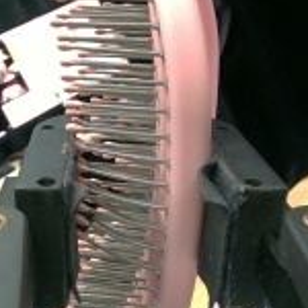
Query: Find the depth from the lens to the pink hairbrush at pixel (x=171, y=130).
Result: 9.1 cm.
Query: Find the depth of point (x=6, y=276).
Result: 6.2 cm.
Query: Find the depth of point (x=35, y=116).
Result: 169.0 cm.
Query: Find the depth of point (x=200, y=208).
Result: 9.5 cm.
